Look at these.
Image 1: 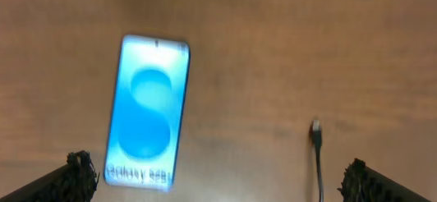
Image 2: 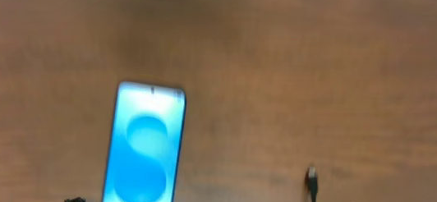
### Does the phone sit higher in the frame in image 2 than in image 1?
No.

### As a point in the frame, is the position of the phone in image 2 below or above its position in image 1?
Below.

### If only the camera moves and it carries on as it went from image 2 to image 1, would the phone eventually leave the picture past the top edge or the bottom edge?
The top edge.

